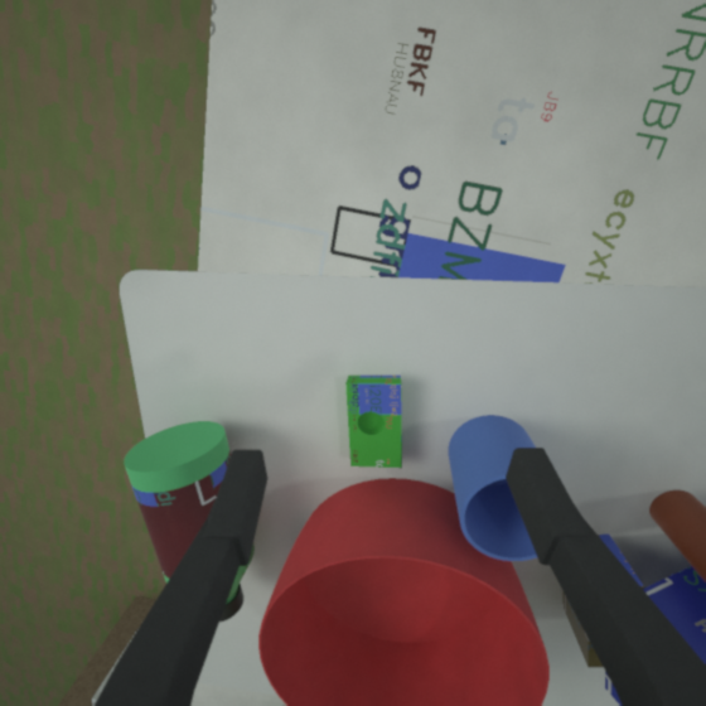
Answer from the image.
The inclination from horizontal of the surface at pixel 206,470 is 60 deg.
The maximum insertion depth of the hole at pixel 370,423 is 8 millimeters.
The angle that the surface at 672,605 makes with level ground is 90 deg.
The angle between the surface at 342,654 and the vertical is 7 deg.
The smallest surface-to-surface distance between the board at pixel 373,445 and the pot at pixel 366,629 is 16 millimeters.
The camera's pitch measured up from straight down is 20 deg.
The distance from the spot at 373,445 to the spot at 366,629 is 193 millimeters.
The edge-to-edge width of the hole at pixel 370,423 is 18 millimeters.
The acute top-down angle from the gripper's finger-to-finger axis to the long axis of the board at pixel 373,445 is 88 deg.
